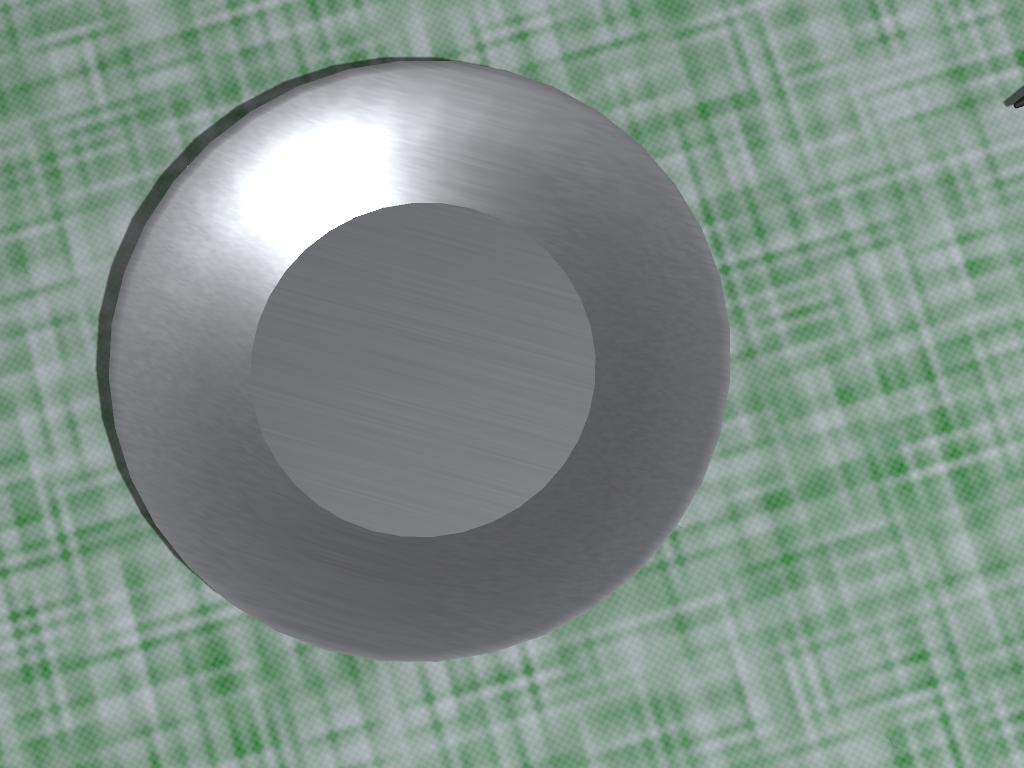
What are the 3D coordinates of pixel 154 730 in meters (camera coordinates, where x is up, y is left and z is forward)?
(-0.099, 0.102, 0.781)

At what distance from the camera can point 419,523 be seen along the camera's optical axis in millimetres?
789

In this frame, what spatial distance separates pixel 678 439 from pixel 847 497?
0.054 m

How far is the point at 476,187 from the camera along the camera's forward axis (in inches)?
31.94

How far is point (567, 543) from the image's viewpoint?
0.778 m

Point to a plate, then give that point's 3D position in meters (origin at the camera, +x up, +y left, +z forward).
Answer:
(419,361), at (0.007, 0.027, 0.801)

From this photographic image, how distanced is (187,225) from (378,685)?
5.73 inches

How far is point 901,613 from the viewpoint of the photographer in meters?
0.782

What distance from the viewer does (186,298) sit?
799 millimetres

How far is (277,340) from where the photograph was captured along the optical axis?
804mm

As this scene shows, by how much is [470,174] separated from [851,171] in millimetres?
114

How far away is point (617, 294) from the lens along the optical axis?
31.47 inches

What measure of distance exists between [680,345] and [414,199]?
0.304 feet

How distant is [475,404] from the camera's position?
797mm

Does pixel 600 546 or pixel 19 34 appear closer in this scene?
pixel 600 546

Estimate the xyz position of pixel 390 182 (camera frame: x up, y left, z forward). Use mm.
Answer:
(60, 36, 812)
